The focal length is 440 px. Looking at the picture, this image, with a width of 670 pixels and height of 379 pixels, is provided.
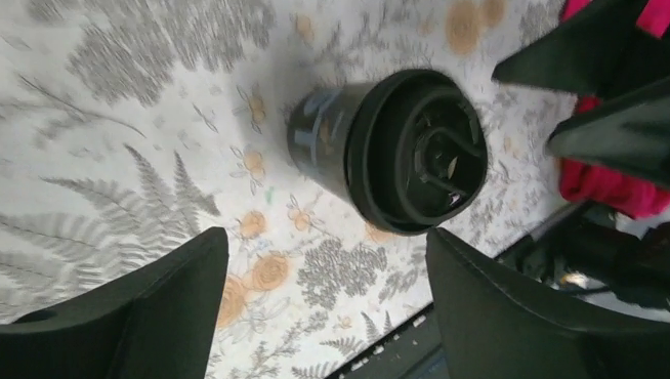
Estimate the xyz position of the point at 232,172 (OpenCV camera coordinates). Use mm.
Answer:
(-66, -11, 283)

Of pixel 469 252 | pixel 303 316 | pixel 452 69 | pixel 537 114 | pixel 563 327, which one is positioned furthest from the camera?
pixel 537 114

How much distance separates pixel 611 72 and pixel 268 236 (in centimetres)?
25.4

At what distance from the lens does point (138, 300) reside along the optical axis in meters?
0.084

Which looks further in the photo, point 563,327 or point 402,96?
point 402,96

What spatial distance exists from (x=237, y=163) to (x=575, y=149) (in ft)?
0.638

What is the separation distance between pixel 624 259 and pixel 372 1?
37.5 centimetres

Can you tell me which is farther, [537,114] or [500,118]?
[537,114]

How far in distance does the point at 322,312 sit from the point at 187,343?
25.3cm

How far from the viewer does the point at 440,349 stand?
0.446 meters

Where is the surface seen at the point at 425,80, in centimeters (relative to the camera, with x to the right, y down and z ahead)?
(4.5, -5.4, 21.6)

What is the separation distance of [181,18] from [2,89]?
9.6 centimetres

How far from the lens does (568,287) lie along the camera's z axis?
1.707 feet

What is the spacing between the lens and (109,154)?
0.792 ft

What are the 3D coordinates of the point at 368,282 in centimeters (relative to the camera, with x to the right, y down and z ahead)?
(2.8, 7.7, 37.2)

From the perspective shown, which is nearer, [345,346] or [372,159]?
[372,159]

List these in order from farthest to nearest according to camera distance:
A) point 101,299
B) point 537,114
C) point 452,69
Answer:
point 537,114
point 452,69
point 101,299

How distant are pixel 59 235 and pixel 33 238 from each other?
0.040 ft

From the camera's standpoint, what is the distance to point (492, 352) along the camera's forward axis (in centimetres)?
8.9

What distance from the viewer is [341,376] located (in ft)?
1.244

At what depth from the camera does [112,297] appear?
8.6 centimetres

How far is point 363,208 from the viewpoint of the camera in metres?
0.215

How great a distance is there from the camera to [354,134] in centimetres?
20.9
